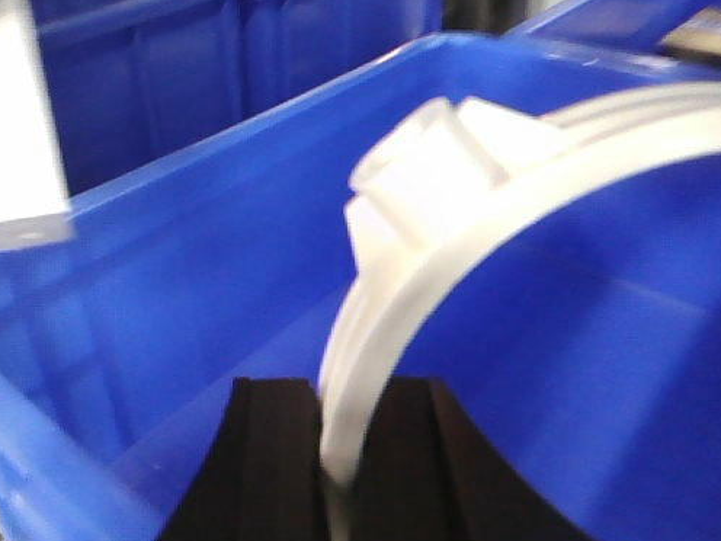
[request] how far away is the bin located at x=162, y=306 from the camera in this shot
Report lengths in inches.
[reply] Estimated at 15.0 inches.
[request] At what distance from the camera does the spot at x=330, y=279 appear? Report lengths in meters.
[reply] Roughly 0.498 meters from the viewpoint.
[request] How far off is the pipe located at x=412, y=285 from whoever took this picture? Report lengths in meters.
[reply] About 0.100 meters from the camera.
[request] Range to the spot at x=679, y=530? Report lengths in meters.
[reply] It's about 0.375 meters away.
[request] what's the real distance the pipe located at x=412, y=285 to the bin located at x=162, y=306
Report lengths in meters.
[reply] Roughly 0.303 meters in a straight line.
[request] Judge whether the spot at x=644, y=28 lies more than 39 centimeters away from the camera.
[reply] yep
